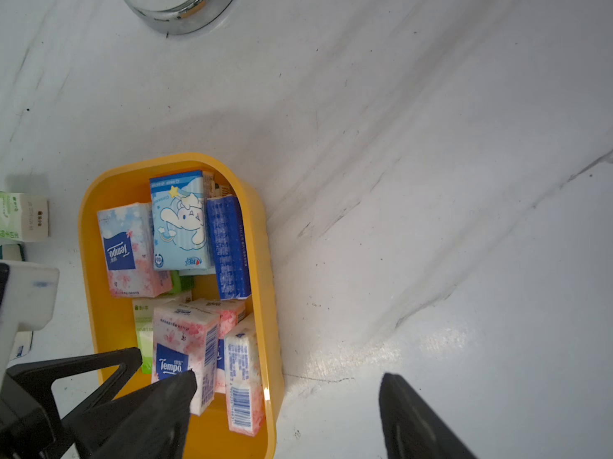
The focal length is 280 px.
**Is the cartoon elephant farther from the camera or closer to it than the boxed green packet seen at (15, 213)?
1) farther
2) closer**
2

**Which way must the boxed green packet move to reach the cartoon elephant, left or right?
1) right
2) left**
1

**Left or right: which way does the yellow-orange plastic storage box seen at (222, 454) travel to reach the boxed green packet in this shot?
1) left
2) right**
1

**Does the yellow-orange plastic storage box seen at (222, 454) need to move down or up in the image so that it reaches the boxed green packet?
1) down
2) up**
2

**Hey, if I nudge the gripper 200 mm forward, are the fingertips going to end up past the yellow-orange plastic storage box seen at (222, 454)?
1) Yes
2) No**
1

